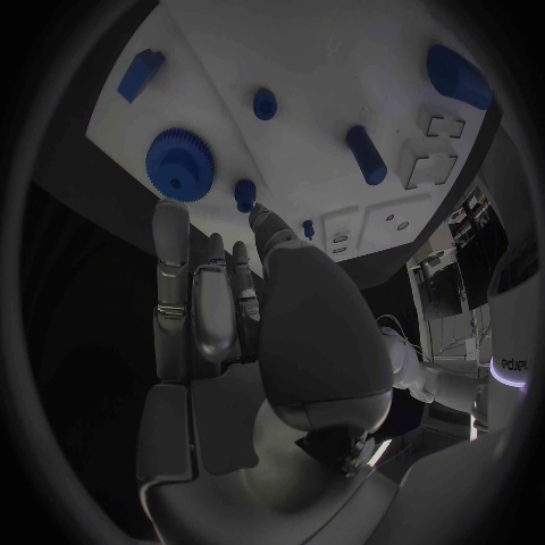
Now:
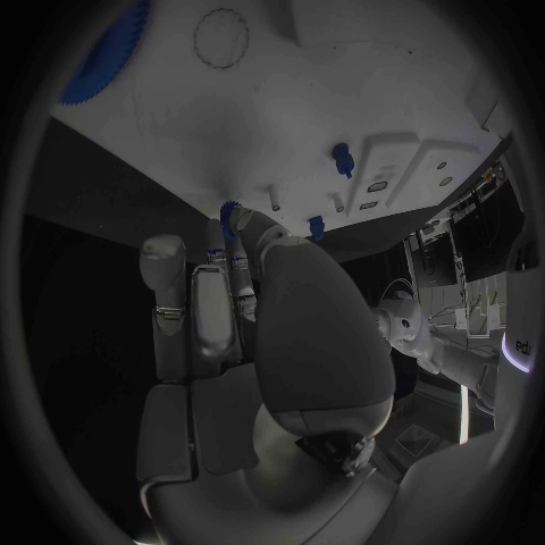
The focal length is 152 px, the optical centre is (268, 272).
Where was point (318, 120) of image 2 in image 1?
[290, 213]
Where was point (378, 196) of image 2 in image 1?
[345, 244]
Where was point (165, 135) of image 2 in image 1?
[216, 218]
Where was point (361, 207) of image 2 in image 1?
[334, 251]
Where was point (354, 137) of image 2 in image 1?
[314, 216]
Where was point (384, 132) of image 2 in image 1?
[333, 210]
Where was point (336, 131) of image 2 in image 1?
[302, 215]
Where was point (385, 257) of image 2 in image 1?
[391, 290]
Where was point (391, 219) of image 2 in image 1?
[370, 257]
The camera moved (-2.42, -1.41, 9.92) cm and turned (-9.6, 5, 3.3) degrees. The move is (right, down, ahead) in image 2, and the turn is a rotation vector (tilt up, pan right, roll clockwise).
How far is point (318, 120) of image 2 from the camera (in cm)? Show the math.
In image 1: (290, 213)
Lens distortion: too large to triangulate
Depth by eye: about 7.5 cm
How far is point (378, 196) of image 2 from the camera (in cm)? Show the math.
In image 1: (345, 244)
Lens distortion: too large to triangulate
Depth by eye: about 14.6 cm
